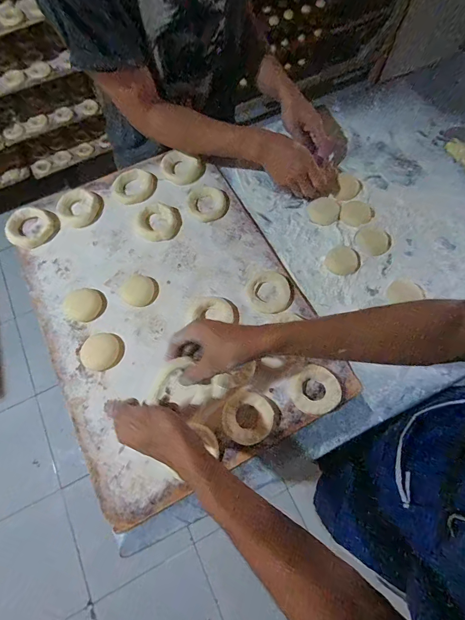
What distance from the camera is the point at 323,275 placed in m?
0.593

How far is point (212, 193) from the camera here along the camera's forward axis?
0.636 meters

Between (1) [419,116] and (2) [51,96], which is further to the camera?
(2) [51,96]

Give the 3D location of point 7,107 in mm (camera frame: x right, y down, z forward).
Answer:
(-957, -859, 1343)

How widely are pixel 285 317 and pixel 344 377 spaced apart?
13.4cm

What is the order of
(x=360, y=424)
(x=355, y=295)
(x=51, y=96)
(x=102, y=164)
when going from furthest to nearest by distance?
(x=102, y=164) → (x=51, y=96) → (x=355, y=295) → (x=360, y=424)

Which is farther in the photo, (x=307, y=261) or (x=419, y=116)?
(x=419, y=116)

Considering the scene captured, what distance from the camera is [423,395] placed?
0.515 m

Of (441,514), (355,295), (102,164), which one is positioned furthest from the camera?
(102,164)

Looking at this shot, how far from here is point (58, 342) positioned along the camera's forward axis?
0.549 m

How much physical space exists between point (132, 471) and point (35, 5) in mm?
1577

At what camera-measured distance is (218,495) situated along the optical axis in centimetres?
34.2

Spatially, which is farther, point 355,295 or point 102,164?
point 102,164

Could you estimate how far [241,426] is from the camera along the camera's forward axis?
49.0 cm

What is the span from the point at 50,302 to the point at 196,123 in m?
0.413

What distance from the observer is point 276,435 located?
19.75 inches

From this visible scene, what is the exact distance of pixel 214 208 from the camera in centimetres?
62.6

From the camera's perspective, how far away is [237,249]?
0.603 meters

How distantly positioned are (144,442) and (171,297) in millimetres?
267

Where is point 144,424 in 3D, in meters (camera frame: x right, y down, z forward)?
(-0.101, 0.130, 0.374)

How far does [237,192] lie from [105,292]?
0.323 meters

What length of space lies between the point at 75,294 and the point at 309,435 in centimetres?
45.7

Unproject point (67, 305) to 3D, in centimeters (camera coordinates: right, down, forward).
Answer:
(-28.9, -0.9, 56.7)
